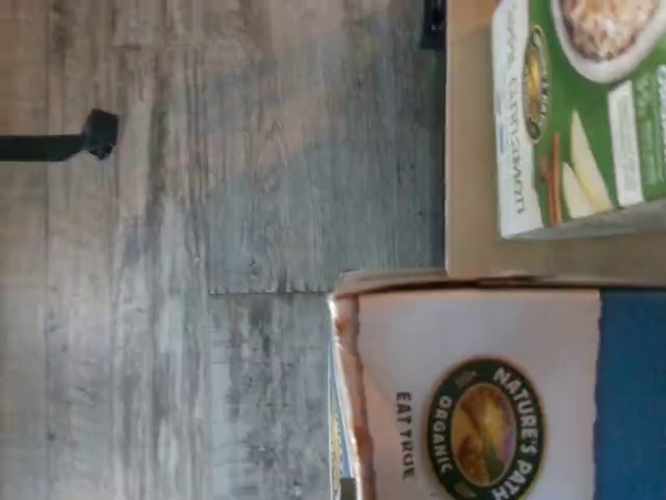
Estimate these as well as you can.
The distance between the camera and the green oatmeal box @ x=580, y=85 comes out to 22.9 centimeters.
